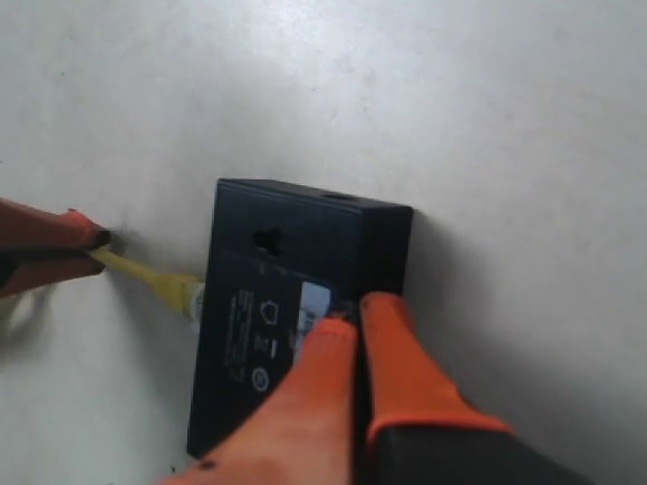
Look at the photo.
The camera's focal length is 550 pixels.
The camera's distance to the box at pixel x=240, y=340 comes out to fourteen centimetres.
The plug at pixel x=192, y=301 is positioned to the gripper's left.
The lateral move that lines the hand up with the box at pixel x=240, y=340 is three centimetres left.
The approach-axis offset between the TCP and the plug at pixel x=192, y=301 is five centimetres.
